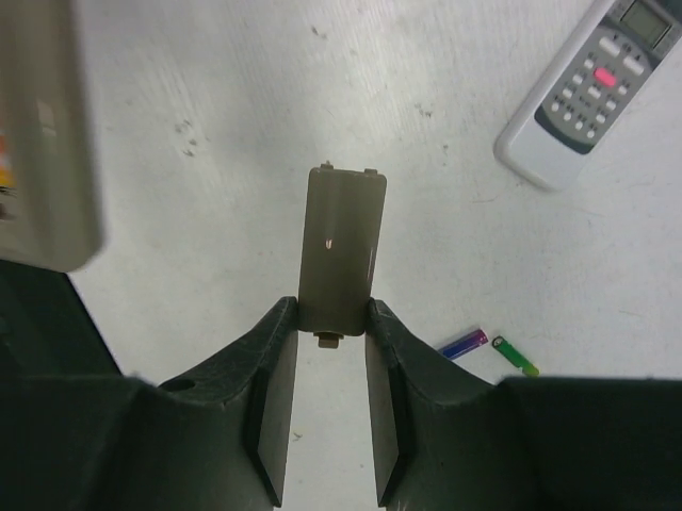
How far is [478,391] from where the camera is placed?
6.6cm

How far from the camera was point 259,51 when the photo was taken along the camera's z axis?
0.825 feet

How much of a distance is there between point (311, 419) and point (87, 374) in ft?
0.576

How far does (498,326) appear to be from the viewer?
0.311 metres

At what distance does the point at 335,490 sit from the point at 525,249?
0.831ft

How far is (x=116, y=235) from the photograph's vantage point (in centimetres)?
28.5

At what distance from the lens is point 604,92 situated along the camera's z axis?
246mm

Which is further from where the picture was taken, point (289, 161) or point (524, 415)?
point (289, 161)

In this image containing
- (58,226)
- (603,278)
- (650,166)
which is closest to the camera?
(58,226)

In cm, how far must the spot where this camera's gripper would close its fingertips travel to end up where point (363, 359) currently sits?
18.0

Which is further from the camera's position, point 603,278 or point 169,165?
point 603,278

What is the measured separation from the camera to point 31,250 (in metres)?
0.114

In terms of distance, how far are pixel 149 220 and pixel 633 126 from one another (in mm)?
325

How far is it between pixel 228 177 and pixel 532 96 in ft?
0.646

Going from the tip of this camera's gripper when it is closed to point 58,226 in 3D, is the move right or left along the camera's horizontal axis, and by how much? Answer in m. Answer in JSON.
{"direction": "left", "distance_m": 0.073}

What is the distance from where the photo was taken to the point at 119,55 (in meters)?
0.251

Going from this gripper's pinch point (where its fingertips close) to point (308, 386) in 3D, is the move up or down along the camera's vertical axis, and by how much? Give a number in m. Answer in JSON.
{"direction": "down", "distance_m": 0.084}

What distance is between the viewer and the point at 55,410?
31 millimetres

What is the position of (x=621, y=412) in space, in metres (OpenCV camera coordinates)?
(0.021, 0.012, 0.032)

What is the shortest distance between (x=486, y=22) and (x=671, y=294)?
23.7 cm

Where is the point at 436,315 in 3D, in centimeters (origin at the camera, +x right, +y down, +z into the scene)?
(7.1, 4.5, 30.7)

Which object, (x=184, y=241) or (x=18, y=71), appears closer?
(x=18, y=71)

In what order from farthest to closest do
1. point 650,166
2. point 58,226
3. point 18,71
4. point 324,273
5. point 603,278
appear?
point 603,278, point 650,166, point 324,273, point 58,226, point 18,71

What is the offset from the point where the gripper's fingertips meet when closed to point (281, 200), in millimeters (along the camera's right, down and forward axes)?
(-35, -54, 130)

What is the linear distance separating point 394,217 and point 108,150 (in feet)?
0.629

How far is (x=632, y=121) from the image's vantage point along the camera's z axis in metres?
0.268

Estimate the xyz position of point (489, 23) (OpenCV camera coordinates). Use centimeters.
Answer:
(9.0, -13.8, 24.9)
